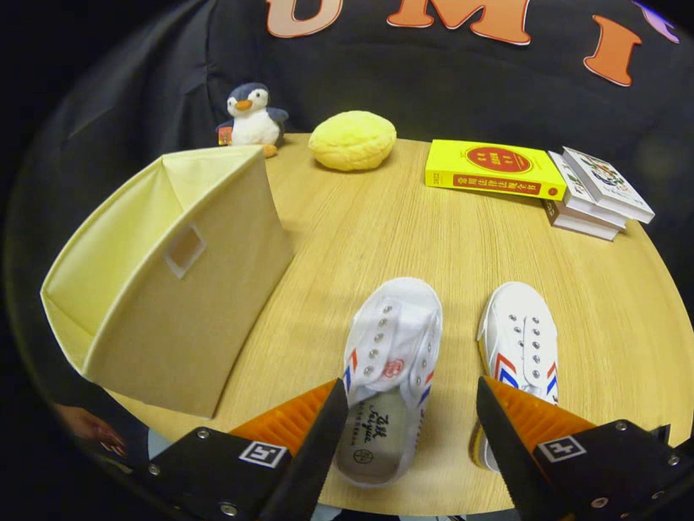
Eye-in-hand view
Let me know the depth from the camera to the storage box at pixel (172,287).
179 mm
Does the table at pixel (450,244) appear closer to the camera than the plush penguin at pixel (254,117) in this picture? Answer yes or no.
Yes
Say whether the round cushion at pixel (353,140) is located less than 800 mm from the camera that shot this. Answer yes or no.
Yes
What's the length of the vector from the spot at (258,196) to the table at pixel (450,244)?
259 mm
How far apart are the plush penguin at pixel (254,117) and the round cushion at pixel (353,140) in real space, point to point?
272 mm
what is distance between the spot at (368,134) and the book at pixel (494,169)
232 mm
